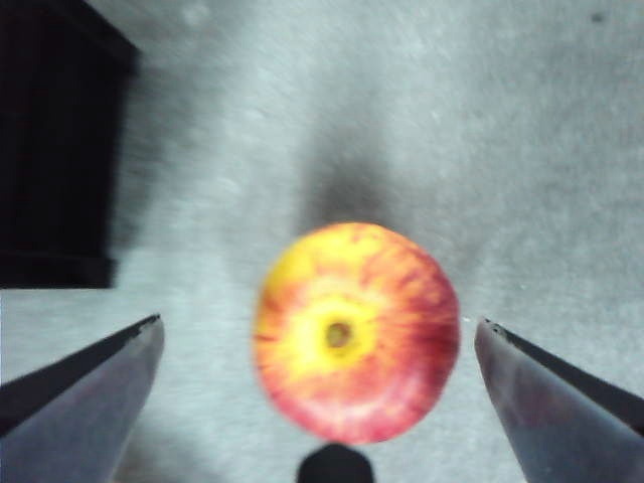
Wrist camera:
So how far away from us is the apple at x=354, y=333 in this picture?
13.9 cm.
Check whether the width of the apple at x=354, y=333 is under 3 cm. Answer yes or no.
No.
